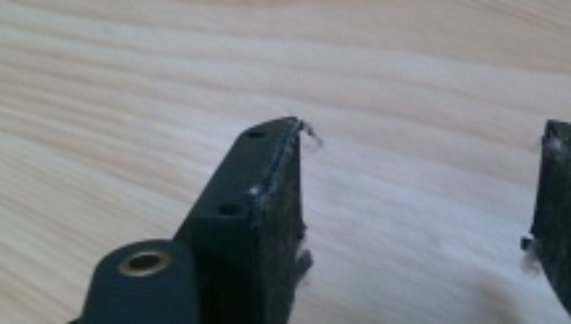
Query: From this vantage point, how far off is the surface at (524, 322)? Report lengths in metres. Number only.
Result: 0.11
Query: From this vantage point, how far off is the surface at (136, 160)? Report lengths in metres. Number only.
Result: 0.15
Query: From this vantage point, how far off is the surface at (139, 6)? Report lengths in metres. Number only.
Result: 0.18
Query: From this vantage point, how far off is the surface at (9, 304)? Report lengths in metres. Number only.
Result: 0.14
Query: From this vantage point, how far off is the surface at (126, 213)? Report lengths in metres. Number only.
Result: 0.14
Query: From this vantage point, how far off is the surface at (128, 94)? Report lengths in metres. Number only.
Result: 0.16
